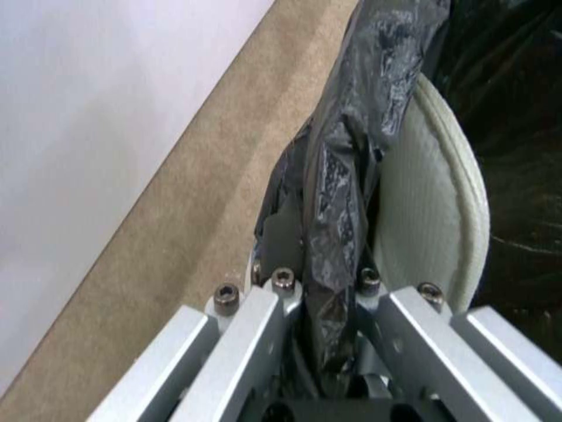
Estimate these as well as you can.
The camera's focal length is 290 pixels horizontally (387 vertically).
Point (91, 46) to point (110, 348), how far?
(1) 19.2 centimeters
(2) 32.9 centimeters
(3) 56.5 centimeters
(2) 32.9 centimeters
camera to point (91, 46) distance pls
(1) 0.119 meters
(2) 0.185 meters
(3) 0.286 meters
(3) 0.286 meters
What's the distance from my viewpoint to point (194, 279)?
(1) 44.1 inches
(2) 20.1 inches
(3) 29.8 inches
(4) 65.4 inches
(2) 20.1 inches
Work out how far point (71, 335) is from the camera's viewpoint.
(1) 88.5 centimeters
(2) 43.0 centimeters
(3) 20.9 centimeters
(2) 43.0 centimeters
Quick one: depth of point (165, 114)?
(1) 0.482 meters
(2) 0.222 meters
(1) 0.482 meters
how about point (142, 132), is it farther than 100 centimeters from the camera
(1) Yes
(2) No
(2) No
